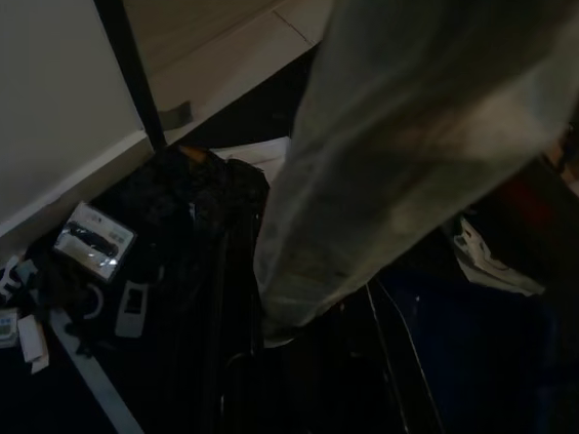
### How far does the small packet near x=94, y=239 lie from the point of view of this shot? [centimetres]
71.2

### For a 6 centimeters opening, is the small packet near x=94, y=239 narrow enough? True or false?
False.

